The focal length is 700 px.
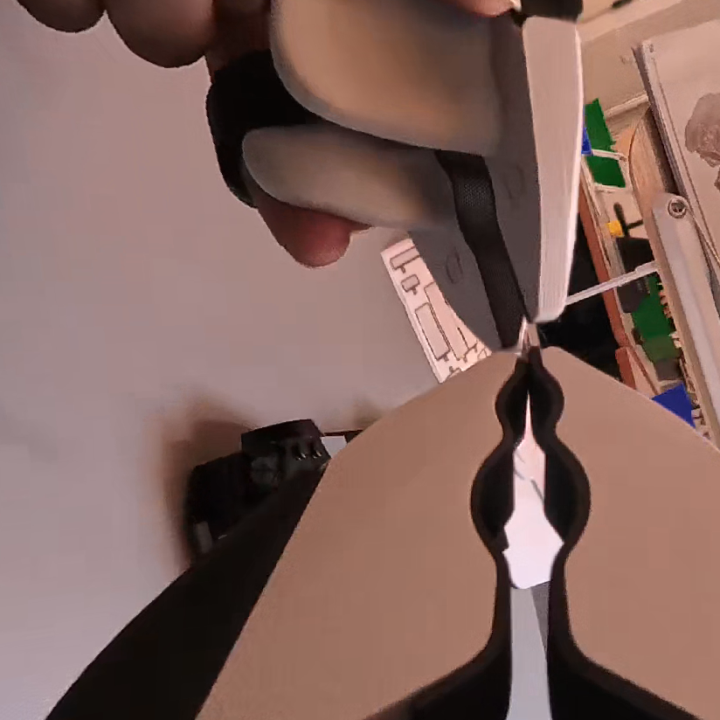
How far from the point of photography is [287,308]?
0.291 meters

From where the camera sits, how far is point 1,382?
0.582 feet

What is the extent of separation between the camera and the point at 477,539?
83mm

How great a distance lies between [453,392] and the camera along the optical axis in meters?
0.112

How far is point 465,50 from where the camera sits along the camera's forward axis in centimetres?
13.7

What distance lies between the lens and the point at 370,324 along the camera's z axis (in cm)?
35.5

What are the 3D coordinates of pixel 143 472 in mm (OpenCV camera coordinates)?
(-52, 30, 202)

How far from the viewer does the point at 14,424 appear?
176 mm

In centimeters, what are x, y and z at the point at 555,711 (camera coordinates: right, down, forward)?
(2.1, 3.9, 7.2)

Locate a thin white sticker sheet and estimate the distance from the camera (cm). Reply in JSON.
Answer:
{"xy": [525, 544], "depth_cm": 44.2}

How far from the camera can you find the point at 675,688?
60 millimetres
